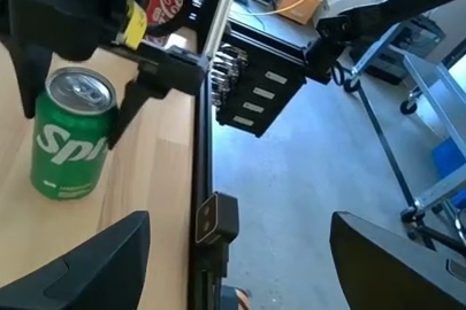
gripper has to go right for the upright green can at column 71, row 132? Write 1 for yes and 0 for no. 0
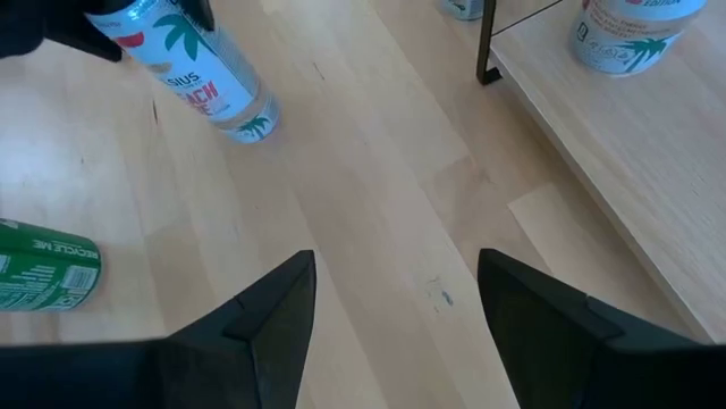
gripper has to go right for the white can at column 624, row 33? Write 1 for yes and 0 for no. 1
